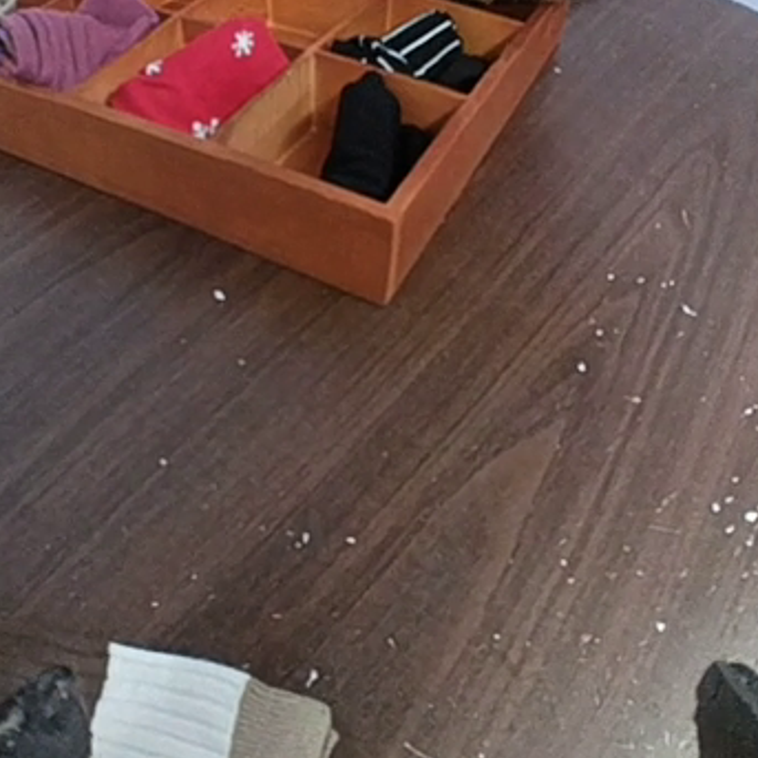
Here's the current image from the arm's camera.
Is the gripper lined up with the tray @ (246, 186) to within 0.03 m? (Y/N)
N
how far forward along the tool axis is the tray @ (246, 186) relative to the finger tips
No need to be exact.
9 in
